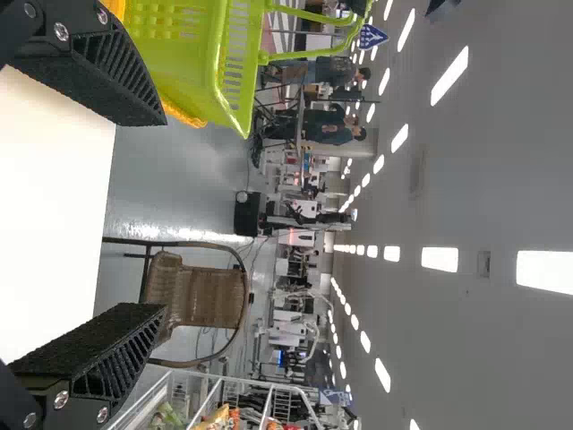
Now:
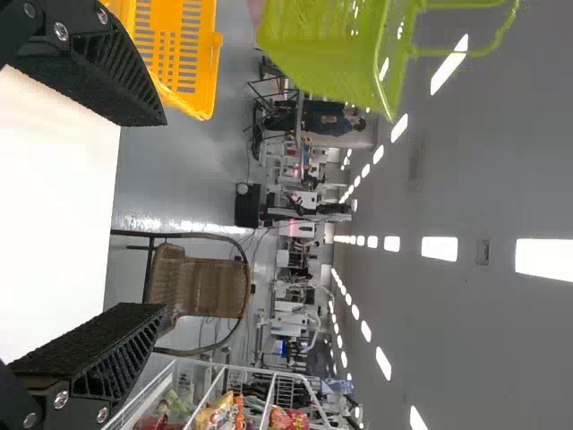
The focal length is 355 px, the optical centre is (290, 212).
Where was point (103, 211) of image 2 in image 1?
[94, 220]
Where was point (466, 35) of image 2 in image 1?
[465, 48]
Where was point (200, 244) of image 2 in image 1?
[197, 252]
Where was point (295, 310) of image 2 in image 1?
[293, 319]
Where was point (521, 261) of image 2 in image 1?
[522, 273]
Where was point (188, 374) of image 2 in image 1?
[183, 385]
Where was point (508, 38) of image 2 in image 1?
[508, 50]
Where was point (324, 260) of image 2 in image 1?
[323, 269]
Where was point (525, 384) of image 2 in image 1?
[527, 399]
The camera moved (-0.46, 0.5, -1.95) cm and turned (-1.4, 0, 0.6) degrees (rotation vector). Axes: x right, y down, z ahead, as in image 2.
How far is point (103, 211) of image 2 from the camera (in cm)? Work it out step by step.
In image 1: (94, 220)
Lens distortion: small
Without the rotation = (94, 220) rotated by (1.4, 0, -0.6) degrees = (94, 213)
Shift in x = 94 - 103 = -9 px, too small to triangulate
Estimated depth ≈ 63.3 cm
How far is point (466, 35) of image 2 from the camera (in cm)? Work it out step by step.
In image 1: (465, 48)
Lens distortion: small
Without the rotation = (465, 48) rotated by (1.4, 0, -0.6) degrees = (465, 35)
Shift in x = 465 - 466 = -1 px, too small to triangulate
Estimated depth ≈ 410.3 cm
